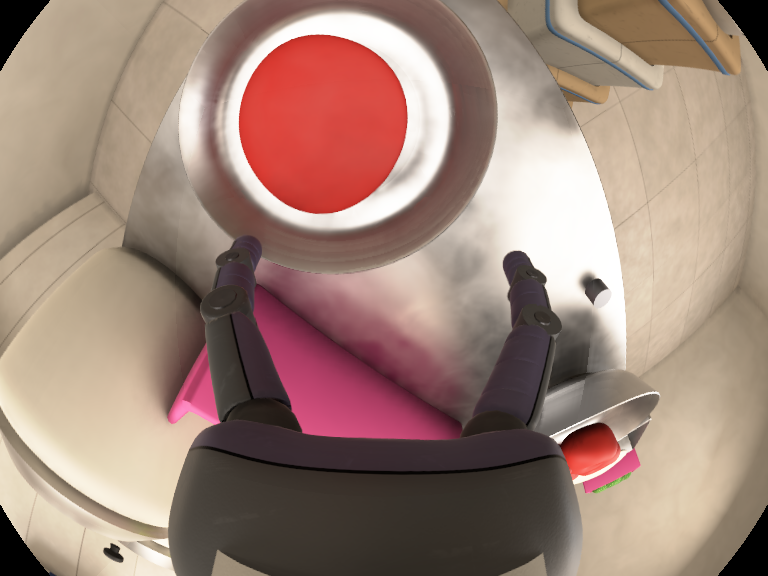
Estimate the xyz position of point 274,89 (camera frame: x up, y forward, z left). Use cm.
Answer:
(10.3, 10.3, 5.7)

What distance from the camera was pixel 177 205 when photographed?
18.9 cm

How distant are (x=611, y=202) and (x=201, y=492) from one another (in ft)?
5.10

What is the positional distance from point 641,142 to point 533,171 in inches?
56.17

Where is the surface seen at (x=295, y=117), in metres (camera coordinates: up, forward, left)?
(0.087, 0.112, 0.045)

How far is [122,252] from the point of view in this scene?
0.631 feet

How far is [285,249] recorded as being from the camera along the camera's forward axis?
0.598 ft

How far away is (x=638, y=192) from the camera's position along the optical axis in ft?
2.87

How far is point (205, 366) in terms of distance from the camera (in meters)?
0.15

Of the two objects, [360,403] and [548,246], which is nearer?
[548,246]

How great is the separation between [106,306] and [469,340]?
0.38 meters

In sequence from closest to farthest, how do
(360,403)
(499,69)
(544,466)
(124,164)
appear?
(544,466) → (499,69) → (360,403) → (124,164)

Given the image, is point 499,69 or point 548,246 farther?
point 548,246

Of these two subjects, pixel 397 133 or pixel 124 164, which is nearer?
pixel 397 133

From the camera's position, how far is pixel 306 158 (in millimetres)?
125

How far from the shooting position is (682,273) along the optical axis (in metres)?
1.13

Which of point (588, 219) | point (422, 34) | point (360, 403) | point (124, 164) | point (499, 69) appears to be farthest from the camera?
point (124, 164)

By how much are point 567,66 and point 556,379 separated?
1.954ft

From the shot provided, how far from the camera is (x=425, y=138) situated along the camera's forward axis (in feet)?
0.51

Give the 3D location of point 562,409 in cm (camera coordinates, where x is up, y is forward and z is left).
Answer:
(-15.3, 25.8, -22.5)

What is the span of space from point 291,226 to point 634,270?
75.97 inches

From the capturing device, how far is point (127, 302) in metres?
0.17

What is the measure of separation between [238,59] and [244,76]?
0.01 metres
